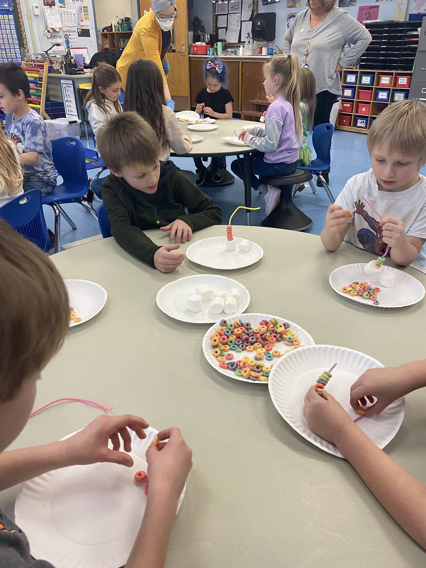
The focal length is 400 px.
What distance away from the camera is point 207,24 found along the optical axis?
7156 mm

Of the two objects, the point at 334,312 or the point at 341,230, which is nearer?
the point at 334,312

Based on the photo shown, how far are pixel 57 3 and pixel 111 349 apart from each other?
7337 millimetres

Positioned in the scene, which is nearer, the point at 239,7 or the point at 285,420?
the point at 285,420

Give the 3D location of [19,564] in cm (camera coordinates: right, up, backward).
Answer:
(-19, -28, -40)

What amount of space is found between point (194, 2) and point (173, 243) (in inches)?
303

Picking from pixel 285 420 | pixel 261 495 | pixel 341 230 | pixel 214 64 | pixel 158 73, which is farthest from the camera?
pixel 214 64

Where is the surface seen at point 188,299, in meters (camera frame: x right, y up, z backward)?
(-0.06, -0.04, -0.93)

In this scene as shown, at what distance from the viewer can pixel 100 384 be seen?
72cm

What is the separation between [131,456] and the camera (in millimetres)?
591

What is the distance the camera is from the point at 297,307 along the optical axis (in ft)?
3.05

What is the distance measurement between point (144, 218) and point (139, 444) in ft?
3.31

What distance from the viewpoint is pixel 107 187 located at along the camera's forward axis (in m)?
1.42

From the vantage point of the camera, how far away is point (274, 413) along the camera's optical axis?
0.67m

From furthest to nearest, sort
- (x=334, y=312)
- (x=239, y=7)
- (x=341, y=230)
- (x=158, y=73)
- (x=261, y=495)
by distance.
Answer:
(x=239, y=7)
(x=158, y=73)
(x=341, y=230)
(x=334, y=312)
(x=261, y=495)

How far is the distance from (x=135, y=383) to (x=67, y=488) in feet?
0.68

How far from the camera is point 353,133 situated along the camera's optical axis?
5.78 metres

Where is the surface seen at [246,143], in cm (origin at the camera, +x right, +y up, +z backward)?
(21, 91, -257)

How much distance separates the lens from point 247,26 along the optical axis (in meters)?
6.67

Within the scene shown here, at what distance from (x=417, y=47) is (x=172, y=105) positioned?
355 centimetres

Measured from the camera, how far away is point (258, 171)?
2.77 m

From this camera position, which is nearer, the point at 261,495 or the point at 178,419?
the point at 261,495

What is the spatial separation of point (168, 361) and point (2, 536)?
0.40 metres
